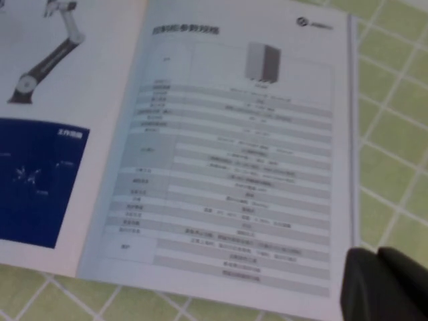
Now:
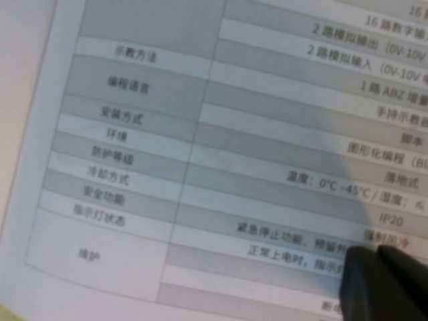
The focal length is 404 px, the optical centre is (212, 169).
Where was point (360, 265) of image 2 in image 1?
on the gripper
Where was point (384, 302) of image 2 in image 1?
on the gripper
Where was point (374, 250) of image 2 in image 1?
on the gripper
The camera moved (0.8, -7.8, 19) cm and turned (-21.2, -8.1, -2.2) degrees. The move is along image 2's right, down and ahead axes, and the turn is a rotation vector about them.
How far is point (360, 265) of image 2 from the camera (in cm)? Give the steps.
Match in image 1: it moves with the camera, so can't triangulate
Estimated depth ≈ 10.4 cm
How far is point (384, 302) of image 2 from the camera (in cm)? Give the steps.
Match in image 1: it moves with the camera, so can't triangulate
Estimated depth ≈ 8.6 cm
